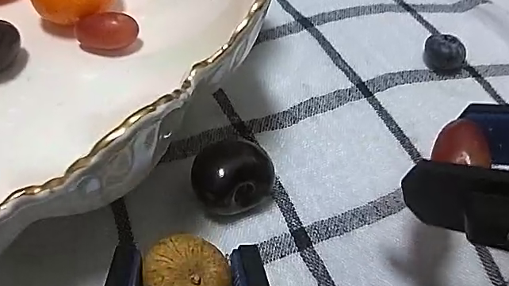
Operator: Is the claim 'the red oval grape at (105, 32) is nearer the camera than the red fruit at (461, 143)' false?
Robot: Yes
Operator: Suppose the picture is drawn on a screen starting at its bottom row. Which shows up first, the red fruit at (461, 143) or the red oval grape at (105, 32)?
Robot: The red fruit
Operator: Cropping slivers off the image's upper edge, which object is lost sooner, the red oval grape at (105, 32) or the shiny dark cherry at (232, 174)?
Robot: The red oval grape
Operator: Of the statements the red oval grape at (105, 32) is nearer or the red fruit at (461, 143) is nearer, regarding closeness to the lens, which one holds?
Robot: The red fruit is nearer
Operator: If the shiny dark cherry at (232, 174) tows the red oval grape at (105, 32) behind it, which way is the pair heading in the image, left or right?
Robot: Right
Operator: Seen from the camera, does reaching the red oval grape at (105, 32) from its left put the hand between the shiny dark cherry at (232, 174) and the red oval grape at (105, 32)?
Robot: No
